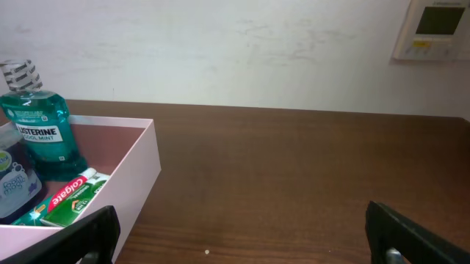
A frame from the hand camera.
Teleop check: in the wrist view, should I jog up or down to line up with the toothpaste tube at (30, 219), and how far? No need to be exact. 13 cm down
What's the camera depth reading for the toothpaste tube at (30, 219)? No need to be exact. 27 cm
